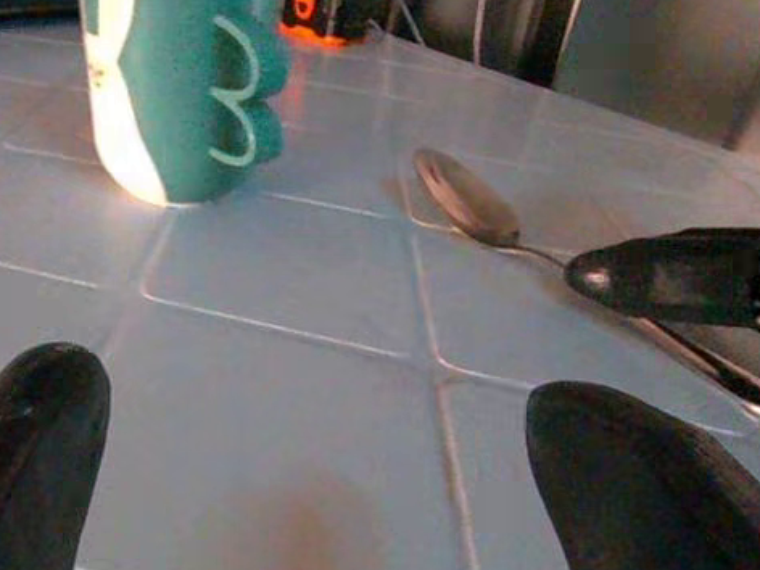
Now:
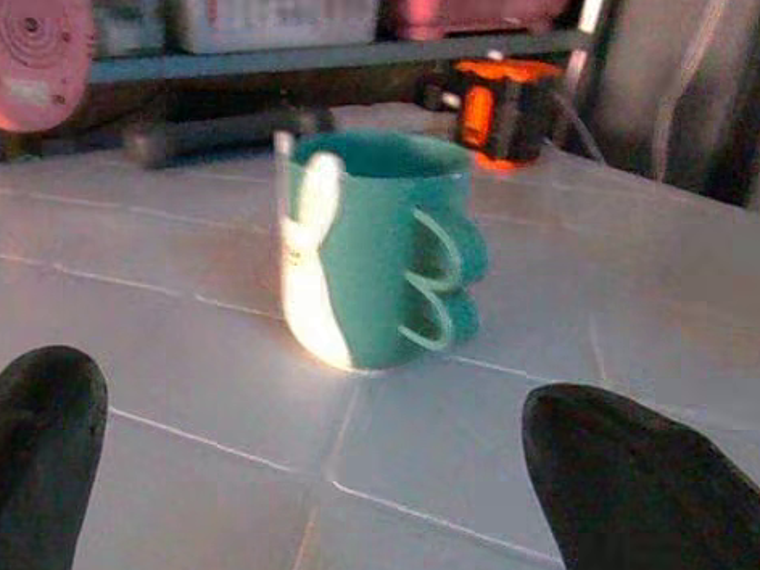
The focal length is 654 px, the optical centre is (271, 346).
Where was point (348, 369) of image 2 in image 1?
[163, 203]
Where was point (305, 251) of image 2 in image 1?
[107, 68]
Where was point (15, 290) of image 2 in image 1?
out of view
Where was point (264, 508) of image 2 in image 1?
[71, 318]
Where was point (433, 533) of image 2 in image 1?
[241, 331]
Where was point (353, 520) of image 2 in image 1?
[162, 324]
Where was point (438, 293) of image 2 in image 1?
[241, 105]
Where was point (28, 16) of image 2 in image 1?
out of view
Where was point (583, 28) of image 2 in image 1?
out of view
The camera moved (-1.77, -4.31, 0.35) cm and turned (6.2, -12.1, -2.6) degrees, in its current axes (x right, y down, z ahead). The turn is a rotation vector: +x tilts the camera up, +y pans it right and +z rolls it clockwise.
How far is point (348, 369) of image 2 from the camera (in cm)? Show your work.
Same point in image 1: (163, 203)
Lens distortion: small
Corrected for the turn = (163, 203) rotated by (-6.2, 12.1, 2.6) degrees = (308, 276)
Shift in y = 276 - 369 = -93 px
Pixels from centre = 276 - 346 = -70 px
Depth = (focal length · move down - pixels from centre · move ahead) / shift = (654 · (-4.31) - (-70) · 0.35) / (-93) = (-2818.74 - (-24.5)) / (-93) = -2794.24 / (-93) = 30.0 cm
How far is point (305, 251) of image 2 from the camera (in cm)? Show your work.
Same point in image 1: (107, 68)
Lens distortion: small
Corrected for the turn = (107, 68) rotated by (-6.2, 12.1, 2.6) degrees = (262, 151)
Shift in y = 151 - 251 = -100 px
Pixels from centre = 151 - 346 = -195 px
Depth = (focal length · move down - pixels from centre · move ahead) / shift = (654 · (-4.31) - (-195) · 0.35) / (-100) = (-2818.74 - (-68.25)) / (-100) = -2750.49 / (-100) = 27.5 cm
